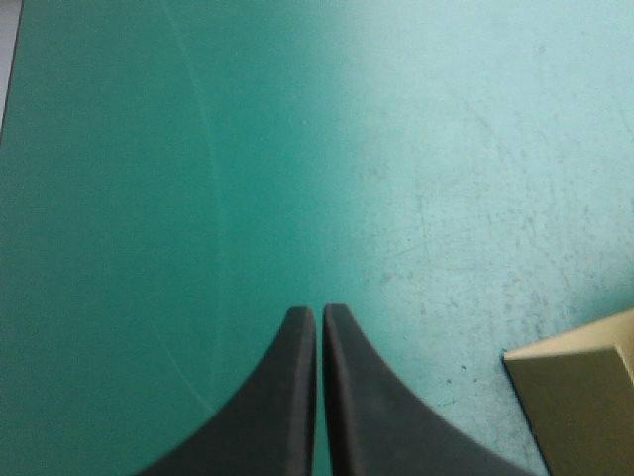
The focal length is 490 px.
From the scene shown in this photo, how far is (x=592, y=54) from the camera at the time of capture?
374 millimetres

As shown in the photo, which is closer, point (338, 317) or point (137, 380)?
point (338, 317)

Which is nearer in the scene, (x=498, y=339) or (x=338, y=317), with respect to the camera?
(x=338, y=317)

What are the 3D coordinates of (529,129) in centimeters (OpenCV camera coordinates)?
(16.0, -6.2, 36.5)

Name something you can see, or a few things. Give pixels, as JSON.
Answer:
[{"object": "box", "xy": [584, 398]}]

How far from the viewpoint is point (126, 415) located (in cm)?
34.5

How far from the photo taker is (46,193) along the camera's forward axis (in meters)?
0.400

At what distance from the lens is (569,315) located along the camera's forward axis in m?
0.327

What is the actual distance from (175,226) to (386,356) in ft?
0.605

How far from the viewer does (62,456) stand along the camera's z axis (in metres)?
0.342

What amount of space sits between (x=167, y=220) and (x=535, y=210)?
0.891 ft

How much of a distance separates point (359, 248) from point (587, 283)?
15.4 centimetres

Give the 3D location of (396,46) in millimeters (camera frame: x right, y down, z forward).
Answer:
(67, -136, 398)

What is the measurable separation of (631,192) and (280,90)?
0.268m

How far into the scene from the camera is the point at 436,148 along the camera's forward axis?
370mm

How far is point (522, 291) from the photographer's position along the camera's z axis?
1.099 feet

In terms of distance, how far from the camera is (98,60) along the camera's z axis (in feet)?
1.408
